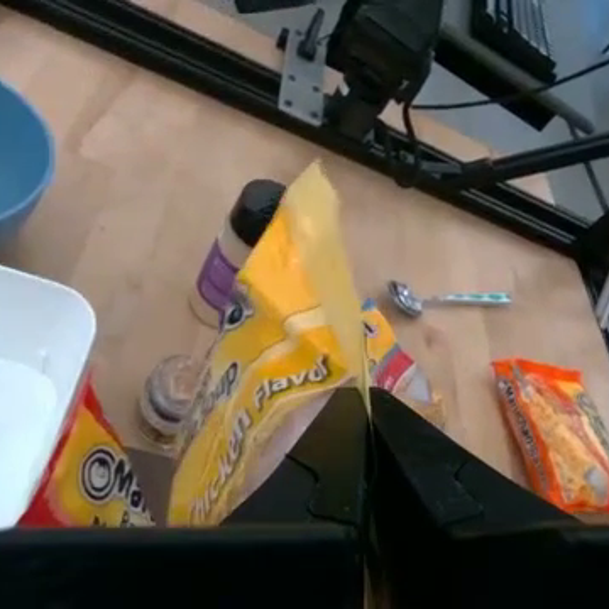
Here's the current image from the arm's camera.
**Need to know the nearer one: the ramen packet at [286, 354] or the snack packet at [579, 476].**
Should be the ramen packet.

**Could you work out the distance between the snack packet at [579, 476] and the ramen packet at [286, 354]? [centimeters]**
Estimated: 39.4 cm.

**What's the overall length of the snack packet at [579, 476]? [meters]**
I'd say 0.139 m.

